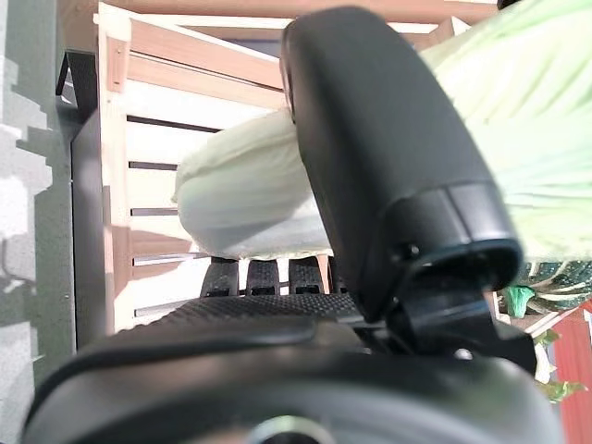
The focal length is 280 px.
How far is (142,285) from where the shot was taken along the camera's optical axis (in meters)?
0.399

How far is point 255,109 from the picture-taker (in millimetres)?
536

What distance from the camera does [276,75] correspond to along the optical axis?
0.451m

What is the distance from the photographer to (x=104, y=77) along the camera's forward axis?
11.98 inches

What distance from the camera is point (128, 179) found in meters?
0.398

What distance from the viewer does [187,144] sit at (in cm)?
45.3

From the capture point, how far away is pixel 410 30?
447mm

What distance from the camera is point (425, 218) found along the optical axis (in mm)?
47

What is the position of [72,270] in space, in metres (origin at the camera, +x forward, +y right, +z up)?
(0.603, -0.472, -0.114)

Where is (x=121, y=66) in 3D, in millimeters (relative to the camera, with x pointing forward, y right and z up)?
(337, -206, 183)

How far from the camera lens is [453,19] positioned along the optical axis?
1.210 feet

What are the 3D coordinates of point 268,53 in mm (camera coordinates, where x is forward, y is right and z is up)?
(436, -37, 255)
